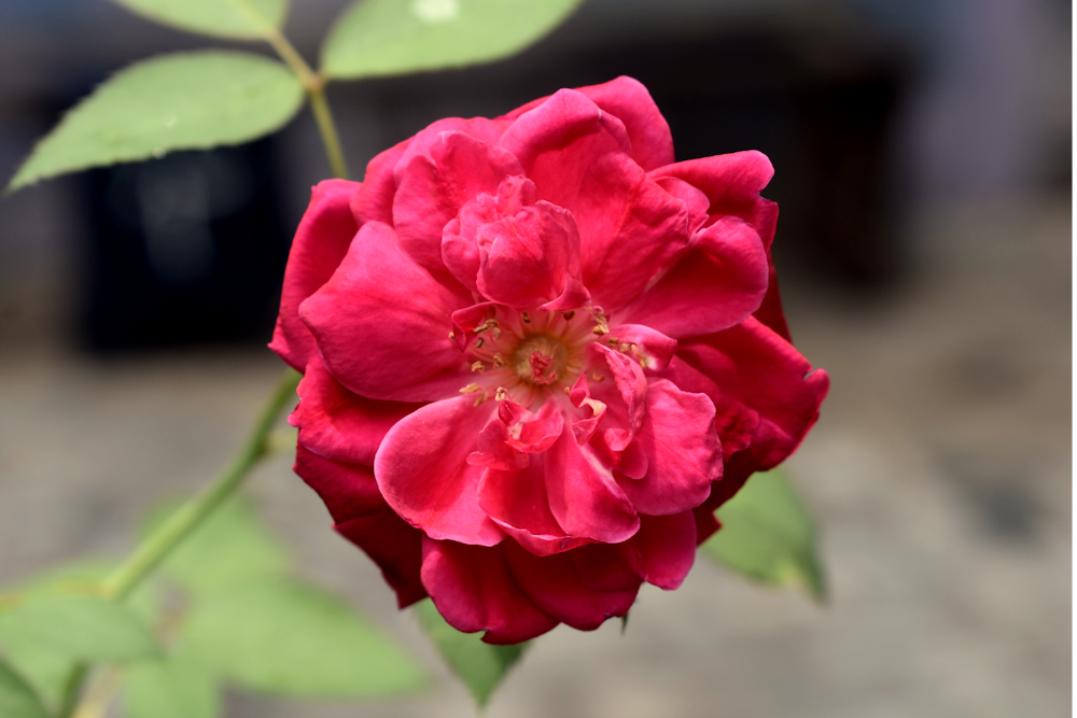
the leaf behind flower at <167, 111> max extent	0.045 m
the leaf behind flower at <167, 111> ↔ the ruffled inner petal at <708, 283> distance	0.085 m
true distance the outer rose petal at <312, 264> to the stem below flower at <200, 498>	0.069 m
